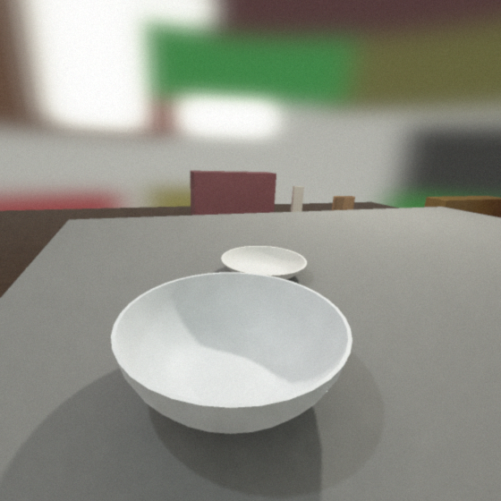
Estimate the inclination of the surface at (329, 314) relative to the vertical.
approx. 13°
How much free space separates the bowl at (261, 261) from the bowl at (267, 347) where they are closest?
approx. 9.1 centimeters
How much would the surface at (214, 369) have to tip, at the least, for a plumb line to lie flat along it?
approx. 90°
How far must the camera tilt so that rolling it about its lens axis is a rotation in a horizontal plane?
approx. 72°
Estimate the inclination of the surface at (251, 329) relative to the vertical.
approx. 54°
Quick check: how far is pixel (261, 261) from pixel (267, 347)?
approx. 26.3 centimeters
